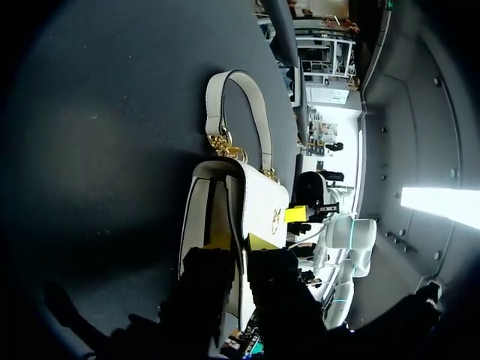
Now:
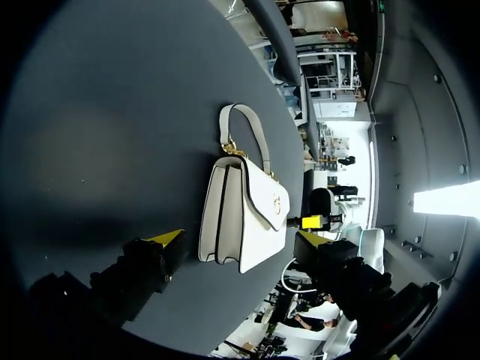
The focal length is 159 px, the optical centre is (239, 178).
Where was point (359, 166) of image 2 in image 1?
[346, 153]
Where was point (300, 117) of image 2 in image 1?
[292, 99]
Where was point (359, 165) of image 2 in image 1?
[346, 152]
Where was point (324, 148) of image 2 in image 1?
[311, 132]
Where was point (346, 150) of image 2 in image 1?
[334, 136]
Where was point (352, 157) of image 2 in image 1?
[340, 144]
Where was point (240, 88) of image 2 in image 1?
[238, 52]
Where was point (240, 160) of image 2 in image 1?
moved
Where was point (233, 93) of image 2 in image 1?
[229, 57]
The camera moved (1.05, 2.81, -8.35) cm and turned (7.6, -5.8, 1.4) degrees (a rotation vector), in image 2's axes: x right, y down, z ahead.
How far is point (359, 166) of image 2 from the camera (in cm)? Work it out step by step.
Match in image 1: (346, 153)
Lens distortion: too large to triangulate
Estimated depth ≈ 419.2 cm
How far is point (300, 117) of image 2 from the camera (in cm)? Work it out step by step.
Match in image 1: (292, 99)
Lens distortion: too large to triangulate
Estimated depth ≈ 148.9 cm
